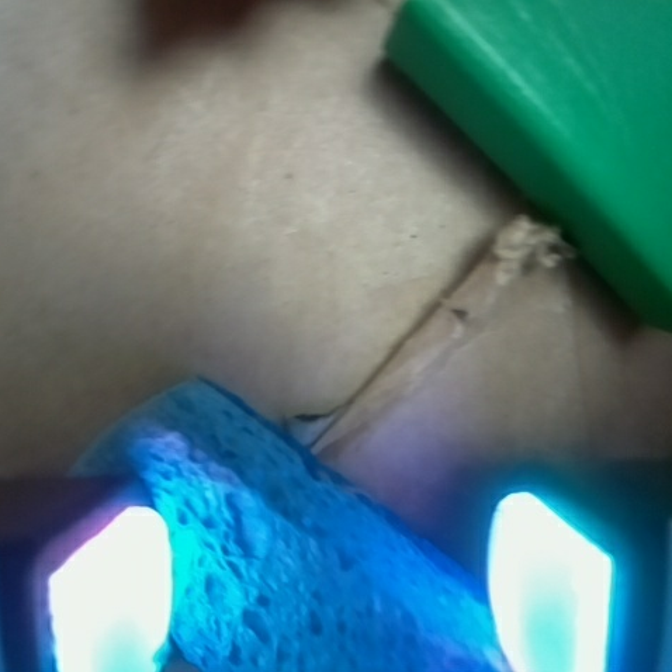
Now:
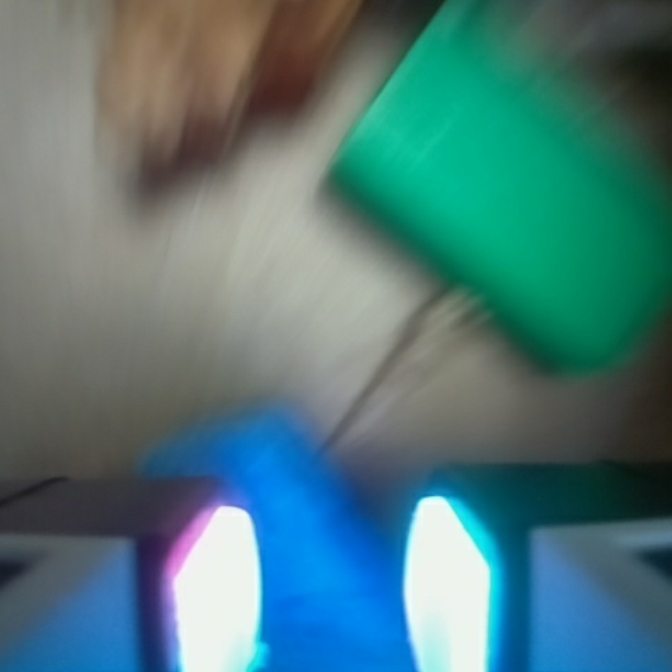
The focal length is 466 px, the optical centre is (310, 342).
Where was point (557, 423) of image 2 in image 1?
[628, 402]
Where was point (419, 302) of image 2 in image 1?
[481, 232]
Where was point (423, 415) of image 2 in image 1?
[471, 378]
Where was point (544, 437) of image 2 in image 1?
[611, 418]
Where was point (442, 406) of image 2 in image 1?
[495, 369]
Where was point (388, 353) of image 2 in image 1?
[435, 295]
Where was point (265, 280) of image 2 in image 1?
[286, 185]
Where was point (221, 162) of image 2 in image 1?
[241, 20]
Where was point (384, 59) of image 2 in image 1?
out of view
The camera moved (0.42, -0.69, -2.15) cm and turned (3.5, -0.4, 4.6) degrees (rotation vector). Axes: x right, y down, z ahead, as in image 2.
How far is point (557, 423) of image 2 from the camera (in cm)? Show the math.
In image 1: (628, 402)
Lens distortion: too large to triangulate
Estimated depth ≈ 10.2 cm
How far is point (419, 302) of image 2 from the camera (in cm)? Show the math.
In image 1: (481, 232)
Lens distortion: small
Corrected for the turn = (481, 232) rotated by (-3.5, 0.4, -4.6) degrees = (474, 248)
Shift in x = 474 - 419 = 55 px
Pixels from centre = 474 - 310 = 164 px
Depth = (focal length · move right - pixels from centre · move ahead) / shift = (466 · 0.42 - 164 · (-2.15)) / 55 = (195.72 - (-352.6)) / 55 = 548.32 / 55 = 10.0 cm
